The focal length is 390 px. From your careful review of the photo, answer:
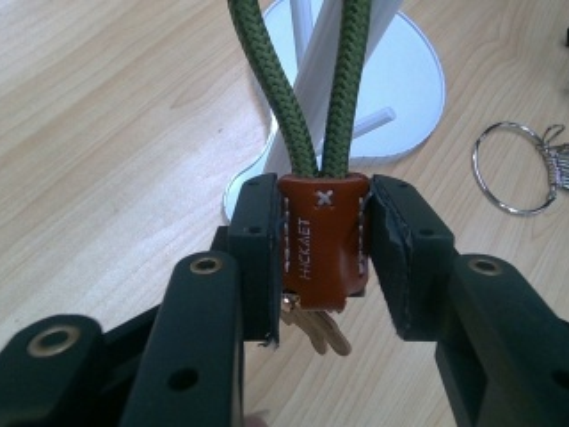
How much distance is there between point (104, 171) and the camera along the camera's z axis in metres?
0.261

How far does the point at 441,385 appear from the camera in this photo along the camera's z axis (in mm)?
263

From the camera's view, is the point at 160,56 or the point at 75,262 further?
the point at 160,56

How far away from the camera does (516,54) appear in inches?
15.08

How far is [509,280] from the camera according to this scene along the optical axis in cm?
7.0

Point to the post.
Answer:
[328, 88]

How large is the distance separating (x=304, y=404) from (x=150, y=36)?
0.943 feet

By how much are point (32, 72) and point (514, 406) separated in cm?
32.6

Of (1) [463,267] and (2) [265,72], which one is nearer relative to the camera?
(1) [463,267]

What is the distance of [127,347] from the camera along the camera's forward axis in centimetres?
7.1

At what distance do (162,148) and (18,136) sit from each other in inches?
3.51

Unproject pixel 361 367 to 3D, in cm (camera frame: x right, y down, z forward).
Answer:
(5.2, 10.3, 25.7)

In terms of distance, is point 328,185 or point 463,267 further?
point 328,185

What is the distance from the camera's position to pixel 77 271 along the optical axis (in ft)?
0.785

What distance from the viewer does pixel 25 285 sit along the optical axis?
0.759 ft

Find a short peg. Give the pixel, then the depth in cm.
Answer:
(374, 123), 18.9 cm

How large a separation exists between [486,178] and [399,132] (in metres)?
0.093

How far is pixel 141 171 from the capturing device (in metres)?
0.266

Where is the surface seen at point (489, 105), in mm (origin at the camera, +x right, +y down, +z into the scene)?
(194, -101, 354)
